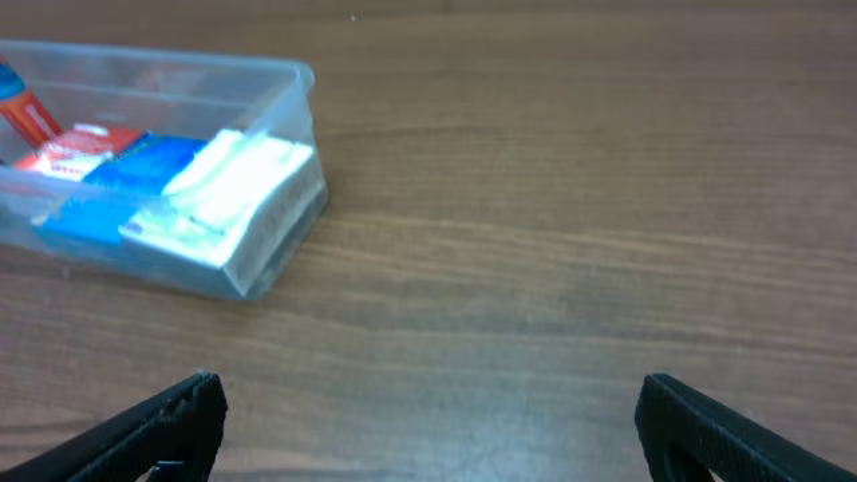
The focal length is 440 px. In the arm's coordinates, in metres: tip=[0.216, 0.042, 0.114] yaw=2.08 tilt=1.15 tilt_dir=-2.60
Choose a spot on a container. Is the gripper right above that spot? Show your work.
Container: at (228, 99)
Spot straight below the gripper: below the picture
Gap right in the picture ≈ -0.144 m
Gap up in the picture ≈ 0.238 m
Picture right, in the arm's axes = (cos(yaw), sin(yaw)) = (cos(2.08), sin(2.08)) = (-0.487, 0.873)
Picture up, in the arm's axes = (-sin(yaw), cos(yaw)) = (-0.873, -0.487)
Move = gap right × picture right + gap up × picture up = -0.144 × (-0.487, 0.873) + 0.238 × (-0.873, -0.487) = (-0.138, -0.242) m
Target = tip + move = (0.216, 0.042) + (-0.138, -0.242) = (0.078, -0.200) m
Length of the move = √((-0.138)² + (-0.242)²) = 0.279 m
Lined up (within 0.02 m)? 0.279 ≥ 0.02, so no
